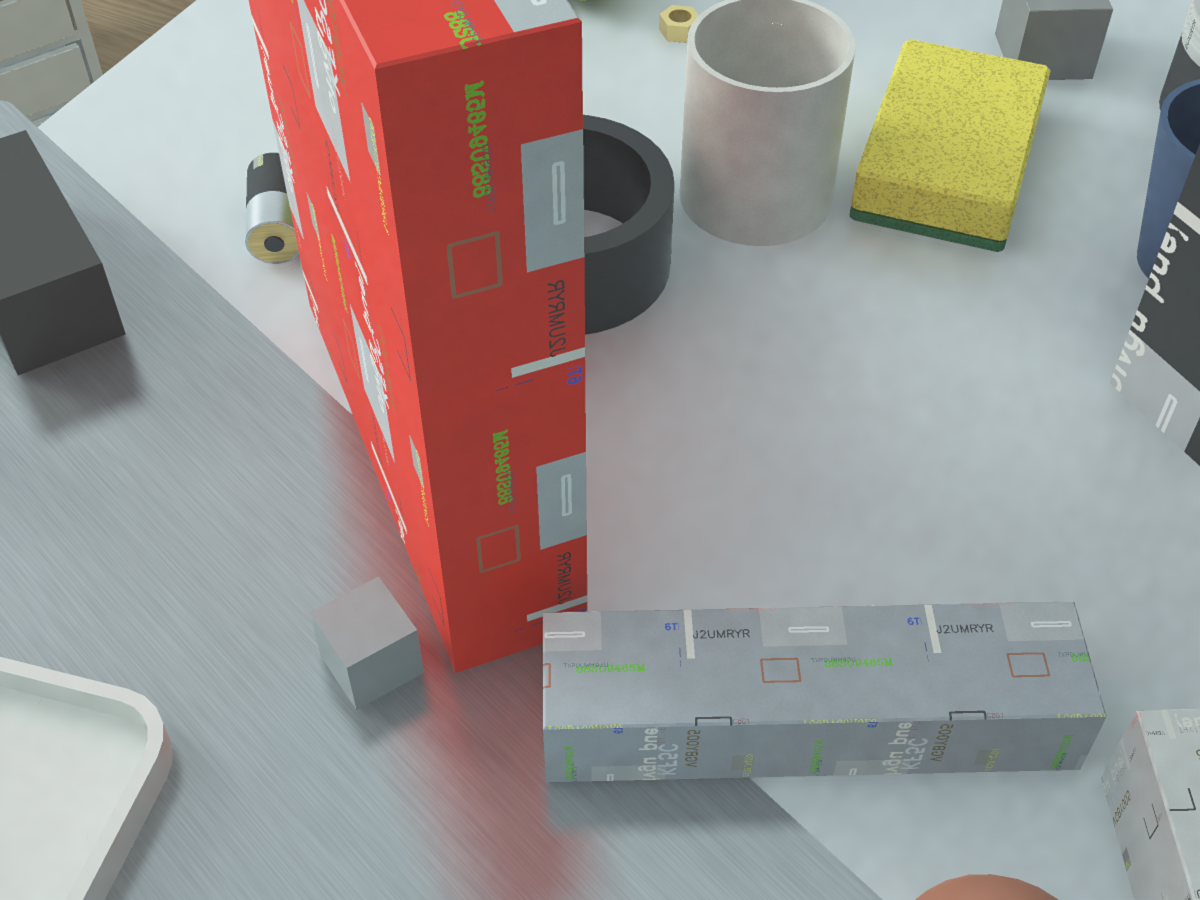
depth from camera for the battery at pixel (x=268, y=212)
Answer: 68.5 cm
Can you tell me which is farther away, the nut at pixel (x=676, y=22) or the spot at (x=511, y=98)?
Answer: The nut at pixel (x=676, y=22)
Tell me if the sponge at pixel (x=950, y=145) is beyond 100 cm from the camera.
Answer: No
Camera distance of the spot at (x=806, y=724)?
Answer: 50.1 cm
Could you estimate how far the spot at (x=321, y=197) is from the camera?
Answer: 52.4 cm
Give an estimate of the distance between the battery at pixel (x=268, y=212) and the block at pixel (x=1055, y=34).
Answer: 40.6 cm
